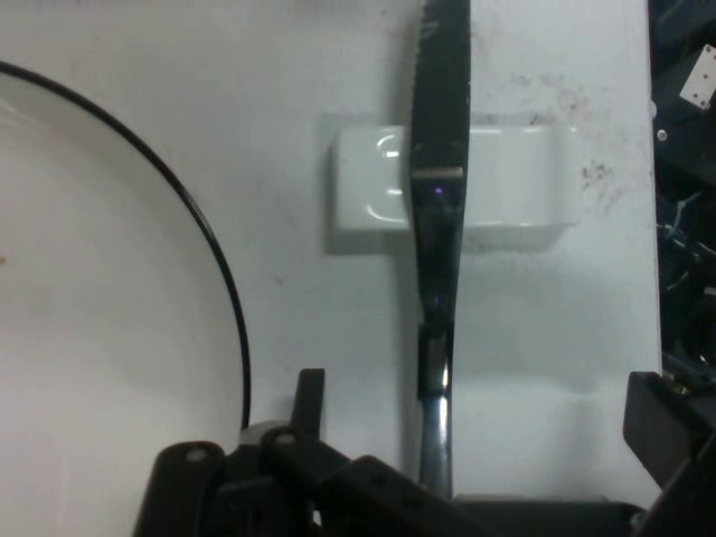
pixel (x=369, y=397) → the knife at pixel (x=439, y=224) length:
2 inches.
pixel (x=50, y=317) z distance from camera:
8 inches.
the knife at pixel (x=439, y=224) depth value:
8 inches.
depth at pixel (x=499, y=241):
8 inches.
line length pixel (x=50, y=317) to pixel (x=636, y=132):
7 inches.
